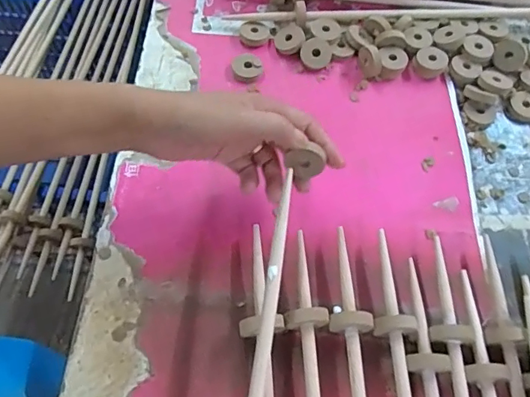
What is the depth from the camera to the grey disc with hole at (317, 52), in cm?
54.7
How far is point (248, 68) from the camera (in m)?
0.533
